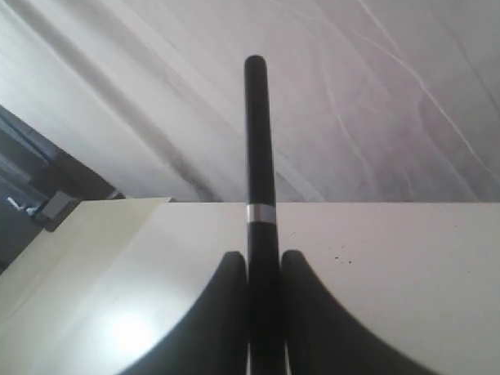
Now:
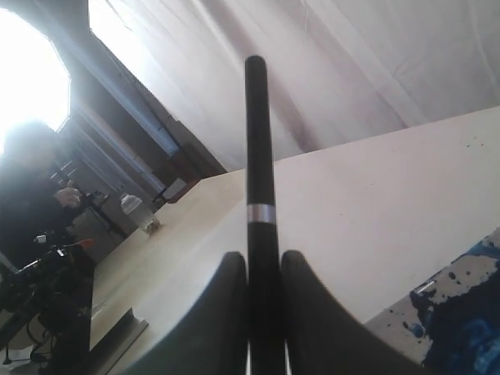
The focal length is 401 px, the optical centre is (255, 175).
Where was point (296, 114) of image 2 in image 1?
[172, 150]
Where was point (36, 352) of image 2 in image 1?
out of view
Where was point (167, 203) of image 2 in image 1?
[47, 227]
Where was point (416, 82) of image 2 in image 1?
[285, 142]
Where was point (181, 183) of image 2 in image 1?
[65, 197]
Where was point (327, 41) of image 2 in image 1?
[189, 91]
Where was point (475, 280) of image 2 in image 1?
out of view
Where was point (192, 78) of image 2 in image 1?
[50, 101]
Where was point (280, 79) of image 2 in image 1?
[148, 117]
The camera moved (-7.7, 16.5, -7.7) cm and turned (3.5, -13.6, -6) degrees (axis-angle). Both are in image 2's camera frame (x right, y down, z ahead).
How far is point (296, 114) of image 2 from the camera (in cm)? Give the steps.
In image 1: (172, 150)
Lens distortion: small
Corrected for the turn = (172, 150) rotated by (-3.5, 13.6, 6) degrees = (270, 171)
Parallax in y = 171 - 114 = 57 px
Pixels from centre = 171 - 175 = -4 px
Depth = (focal length × move down - pixels from centre × move ahead) / parallax = (401 × 16.5 - (-4) × (-7.7)) / 57 = (6616.5 - 30.8) / 57 = 6585.7 / 57 = 115.5 cm
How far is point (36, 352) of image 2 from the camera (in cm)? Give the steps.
In image 1: out of view, so can't triangulate
Estimated depth ≈ 134.6 cm
